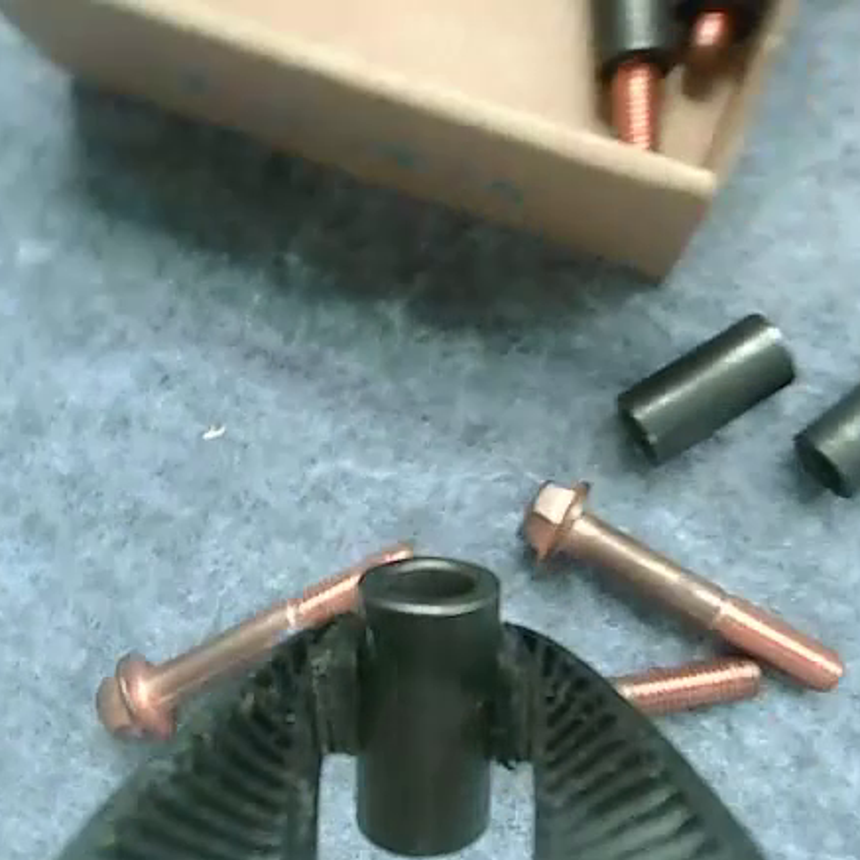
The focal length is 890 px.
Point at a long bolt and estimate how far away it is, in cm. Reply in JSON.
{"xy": [559, 526], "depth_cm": 18.4}
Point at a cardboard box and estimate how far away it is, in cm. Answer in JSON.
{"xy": [463, 103], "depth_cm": 15.1}
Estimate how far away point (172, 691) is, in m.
0.20
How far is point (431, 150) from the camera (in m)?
0.17
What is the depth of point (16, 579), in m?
0.21
